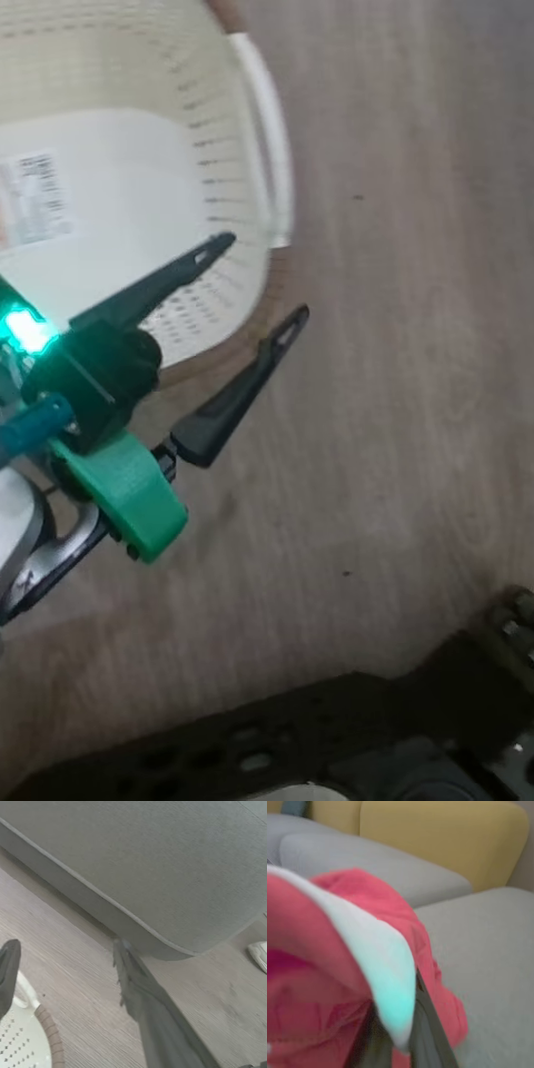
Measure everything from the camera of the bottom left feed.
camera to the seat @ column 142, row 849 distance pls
Around 36.5 cm.
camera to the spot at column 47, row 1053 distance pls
Around 20.3 cm.
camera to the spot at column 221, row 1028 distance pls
Around 58.5 cm.
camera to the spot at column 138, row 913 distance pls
Around 43.3 cm.
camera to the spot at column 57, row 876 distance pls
Around 44.7 cm.
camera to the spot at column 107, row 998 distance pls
Around 45.2 cm.
